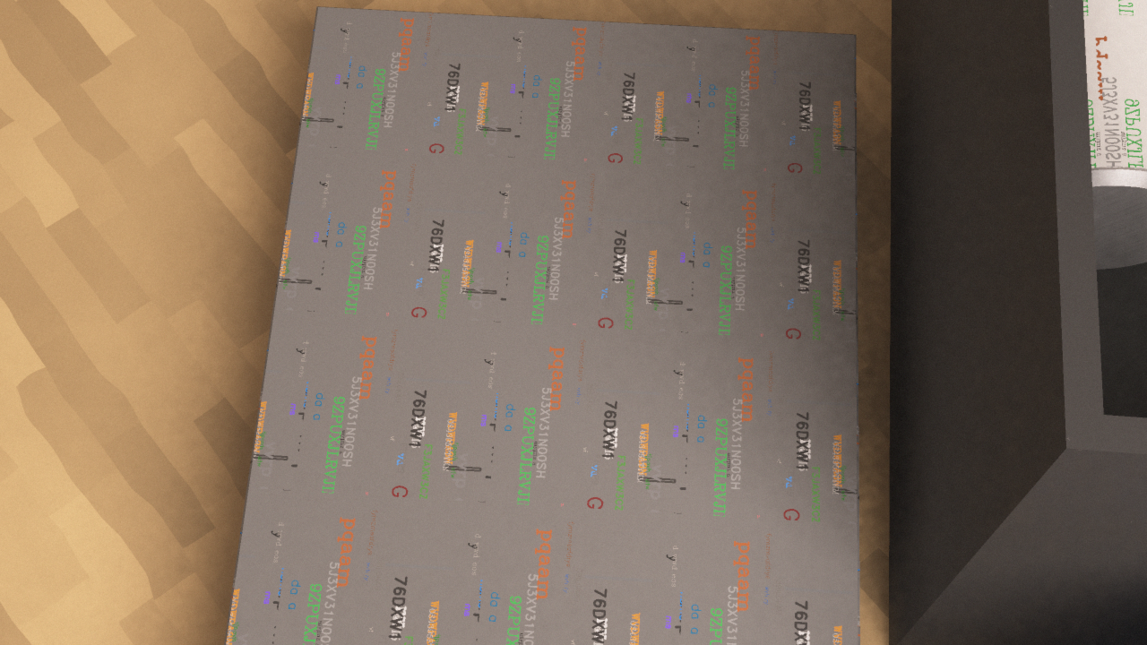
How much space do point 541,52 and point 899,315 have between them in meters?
0.159

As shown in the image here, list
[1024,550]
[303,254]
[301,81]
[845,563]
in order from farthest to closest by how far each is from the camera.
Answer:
[301,81], [303,254], [845,563], [1024,550]

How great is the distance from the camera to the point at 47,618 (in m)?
0.566

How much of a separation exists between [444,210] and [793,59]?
13.7 cm

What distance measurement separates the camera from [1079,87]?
39.4 centimetres

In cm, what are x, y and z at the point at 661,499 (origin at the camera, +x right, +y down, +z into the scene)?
(2.8, 5.6, 52.4)

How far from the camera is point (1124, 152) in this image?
1.805 ft

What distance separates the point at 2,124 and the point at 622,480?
0.295 meters

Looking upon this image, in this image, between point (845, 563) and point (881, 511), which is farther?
point (881, 511)

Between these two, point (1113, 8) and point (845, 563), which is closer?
point (845, 563)

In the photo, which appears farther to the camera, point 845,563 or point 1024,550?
point 845,563

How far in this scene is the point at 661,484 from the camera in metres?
0.526

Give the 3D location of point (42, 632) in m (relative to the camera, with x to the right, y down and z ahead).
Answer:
(-0.182, 0.106, 0.564)

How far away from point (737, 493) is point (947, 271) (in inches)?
3.78

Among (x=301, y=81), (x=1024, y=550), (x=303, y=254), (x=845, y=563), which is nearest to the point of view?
(x=1024, y=550)

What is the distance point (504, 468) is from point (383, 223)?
98 mm

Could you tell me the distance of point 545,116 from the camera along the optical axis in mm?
579

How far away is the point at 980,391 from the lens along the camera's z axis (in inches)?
17.64

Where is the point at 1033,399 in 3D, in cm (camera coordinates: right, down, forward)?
(10.9, 1.8, 39.0)

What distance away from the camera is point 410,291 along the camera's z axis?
553 mm

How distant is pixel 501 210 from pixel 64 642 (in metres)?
0.211

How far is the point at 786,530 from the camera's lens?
0.520 metres

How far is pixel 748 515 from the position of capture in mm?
522
